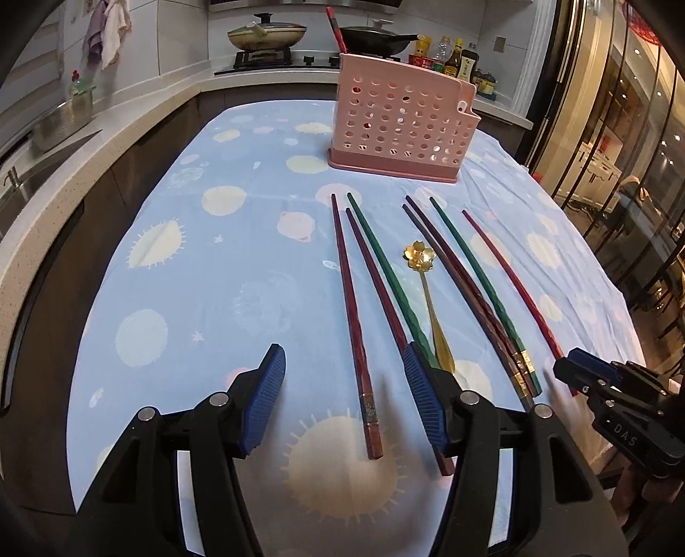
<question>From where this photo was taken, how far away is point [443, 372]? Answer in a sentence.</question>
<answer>Looking through the camera, point [443, 372] is about 9.3 centimetres away.</answer>
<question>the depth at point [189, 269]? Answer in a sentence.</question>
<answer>Measured from the camera, point [189, 269] is 18.9 centimetres away.</answer>
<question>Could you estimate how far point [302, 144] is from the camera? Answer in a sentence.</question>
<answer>From the lens, point [302, 144] is about 34.6 centimetres away.</answer>
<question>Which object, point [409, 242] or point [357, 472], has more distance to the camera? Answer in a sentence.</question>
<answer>Between point [409, 242] and point [357, 472], the more distant from the lens is point [409, 242].</answer>
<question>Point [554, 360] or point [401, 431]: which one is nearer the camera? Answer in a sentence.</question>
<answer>In the depth comparison of point [554, 360] and point [401, 431], the closer one is point [401, 431].</answer>
